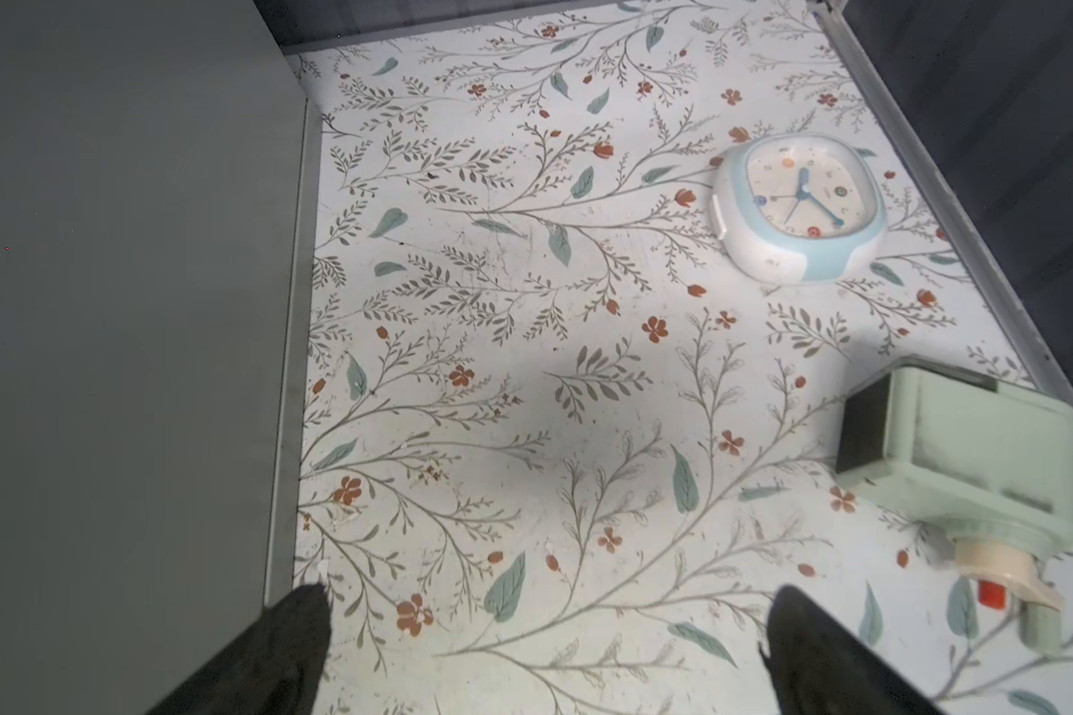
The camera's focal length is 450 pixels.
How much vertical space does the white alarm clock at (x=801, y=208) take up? 4.0 centimetres
